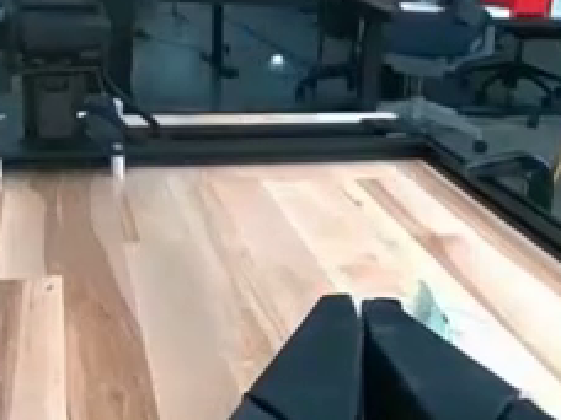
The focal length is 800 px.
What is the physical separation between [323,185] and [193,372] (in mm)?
332

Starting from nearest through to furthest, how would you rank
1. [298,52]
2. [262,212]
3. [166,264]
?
1. [166,264]
2. [262,212]
3. [298,52]

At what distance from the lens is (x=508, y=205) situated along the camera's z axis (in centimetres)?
68.2

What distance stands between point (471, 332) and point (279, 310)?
0.121 m

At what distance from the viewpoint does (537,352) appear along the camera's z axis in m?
0.478

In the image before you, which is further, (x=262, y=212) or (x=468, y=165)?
(x=468, y=165)

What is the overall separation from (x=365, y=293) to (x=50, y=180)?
32.5 centimetres

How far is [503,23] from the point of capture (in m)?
2.525

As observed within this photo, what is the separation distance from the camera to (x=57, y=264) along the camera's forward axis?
1.819ft

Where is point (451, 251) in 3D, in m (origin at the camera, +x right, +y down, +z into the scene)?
(0.131, 0.032, 0.609)

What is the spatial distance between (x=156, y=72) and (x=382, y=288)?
2906 mm

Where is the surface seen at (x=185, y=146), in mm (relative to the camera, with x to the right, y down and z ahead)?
(-93, -64, 792)

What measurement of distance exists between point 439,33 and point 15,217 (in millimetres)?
1999

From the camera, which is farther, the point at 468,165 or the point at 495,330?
the point at 468,165

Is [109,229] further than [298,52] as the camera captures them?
No

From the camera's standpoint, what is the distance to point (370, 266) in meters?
0.578

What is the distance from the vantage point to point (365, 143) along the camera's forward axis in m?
0.835

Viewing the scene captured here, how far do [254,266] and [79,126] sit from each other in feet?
0.868

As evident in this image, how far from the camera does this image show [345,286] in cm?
54.6

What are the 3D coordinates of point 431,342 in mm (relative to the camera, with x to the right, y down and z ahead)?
(17, 15, 89)

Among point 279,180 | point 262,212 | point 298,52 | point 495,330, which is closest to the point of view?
point 495,330

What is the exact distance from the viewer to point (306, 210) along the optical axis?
2.219 ft

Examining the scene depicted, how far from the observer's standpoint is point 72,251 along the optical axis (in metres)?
0.573
